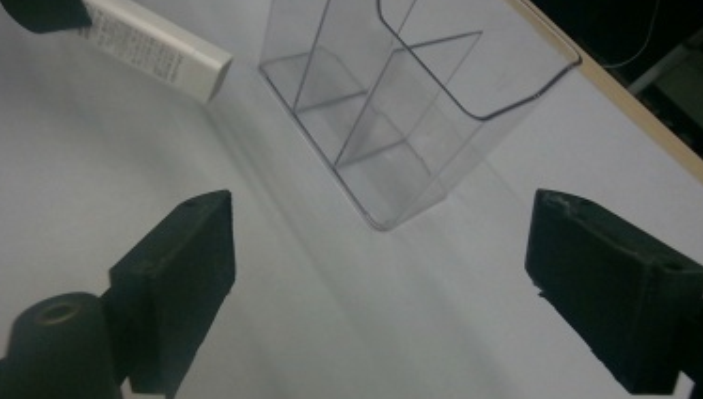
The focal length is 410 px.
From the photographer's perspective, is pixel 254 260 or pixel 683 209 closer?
pixel 254 260

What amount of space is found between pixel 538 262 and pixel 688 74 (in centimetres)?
160.7

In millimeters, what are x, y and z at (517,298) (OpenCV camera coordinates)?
(87, 52, 217)

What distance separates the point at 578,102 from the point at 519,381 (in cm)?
25.4

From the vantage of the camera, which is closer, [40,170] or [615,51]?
[40,170]

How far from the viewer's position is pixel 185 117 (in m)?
0.207

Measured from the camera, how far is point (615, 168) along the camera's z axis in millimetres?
311

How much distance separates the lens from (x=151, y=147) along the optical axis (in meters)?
0.191

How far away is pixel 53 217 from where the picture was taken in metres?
0.160

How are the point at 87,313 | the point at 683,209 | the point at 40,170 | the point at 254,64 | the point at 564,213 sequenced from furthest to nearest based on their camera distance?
the point at 683,209 > the point at 254,64 > the point at 40,170 > the point at 564,213 > the point at 87,313

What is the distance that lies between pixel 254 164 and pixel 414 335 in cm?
11.2

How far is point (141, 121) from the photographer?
0.197m

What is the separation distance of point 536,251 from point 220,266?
0.224 ft

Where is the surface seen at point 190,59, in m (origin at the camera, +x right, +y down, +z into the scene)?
(-0.061, -0.053, 0.152)

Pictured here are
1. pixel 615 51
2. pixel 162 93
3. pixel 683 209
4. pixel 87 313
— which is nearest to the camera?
pixel 87 313

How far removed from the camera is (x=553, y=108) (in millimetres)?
329

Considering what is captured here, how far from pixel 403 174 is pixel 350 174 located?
35 millimetres

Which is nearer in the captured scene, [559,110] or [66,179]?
[66,179]

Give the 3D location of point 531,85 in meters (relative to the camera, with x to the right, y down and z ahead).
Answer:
(0.084, -0.054, 0.192)

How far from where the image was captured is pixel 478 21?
0.670ft

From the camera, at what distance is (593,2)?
4.927 feet

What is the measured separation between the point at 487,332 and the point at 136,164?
0.184 meters

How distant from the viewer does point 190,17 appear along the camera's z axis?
9.70 inches
